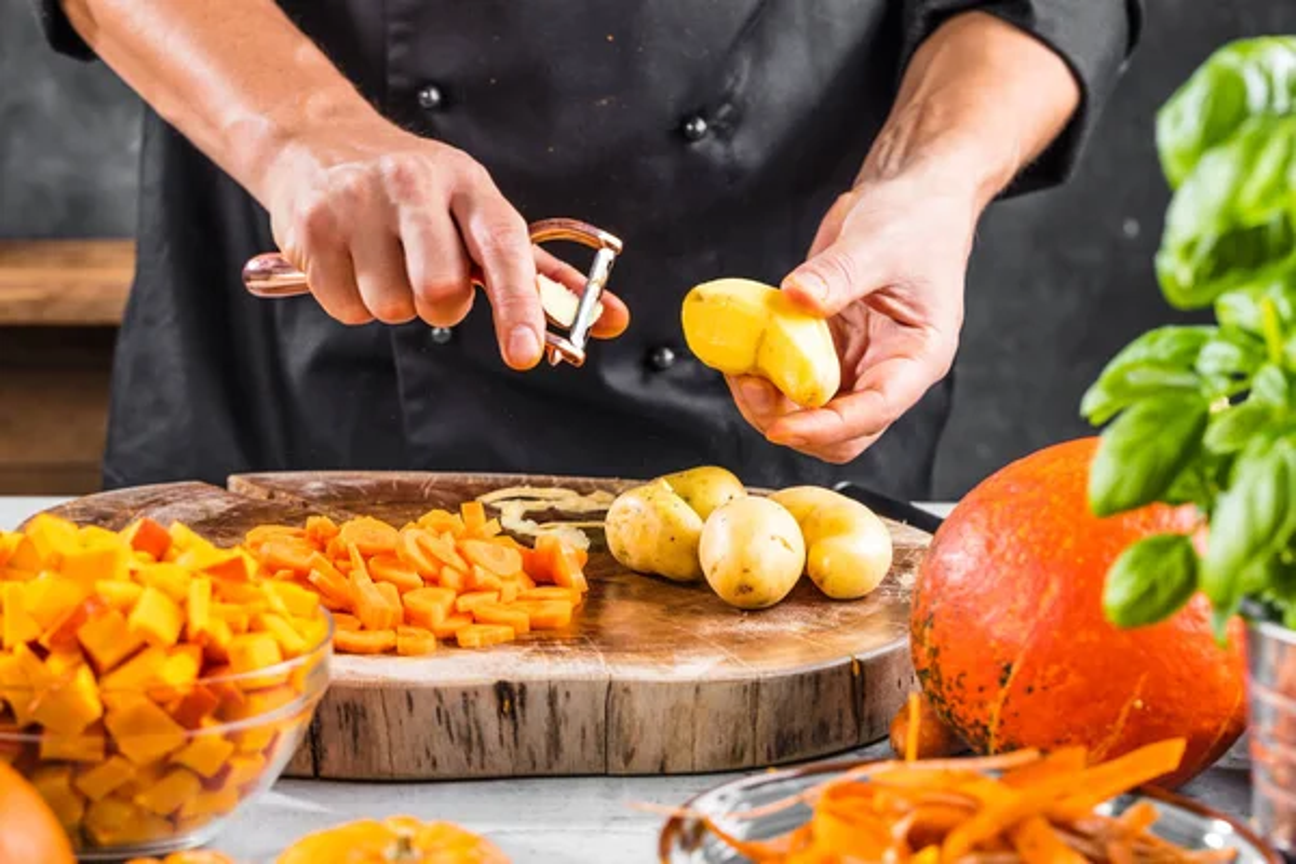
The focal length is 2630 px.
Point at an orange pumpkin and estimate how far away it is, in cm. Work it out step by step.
Location: (1057, 629)
Edges: (945, 525), (1221, 754)
Span in the image = √((1221 - 945)² + (754 - 525)²) = 359 px
Physical span ≈ 12.3 cm
Depth = focal length × physical span / span in the image = 2630 × 12.3 / 359 = 90.1 cm
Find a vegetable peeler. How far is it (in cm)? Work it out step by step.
Location: (554, 297)
Edges: (243, 275), (601, 288)
Span in the image = √((601 - 243)² + (288 - 275)²) = 358 px
Physical span ≈ 15.8 cm
Depth = focal length × physical span / span in the image = 2630 × 15.8 / 358 = 116.1 cm
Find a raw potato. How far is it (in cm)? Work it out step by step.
Location: (761, 338)
Edges: (685, 297), (839, 381)
Span in the image = √((839 - 685)² + (381 - 297)²) = 175 px
Physical span ≈ 7.6 cm
Depth = focal length × physical span / span in the image = 2630 × 7.6 / 175 = 114.2 cm
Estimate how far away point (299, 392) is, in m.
1.425
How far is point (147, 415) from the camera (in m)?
1.464
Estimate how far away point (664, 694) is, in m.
0.995
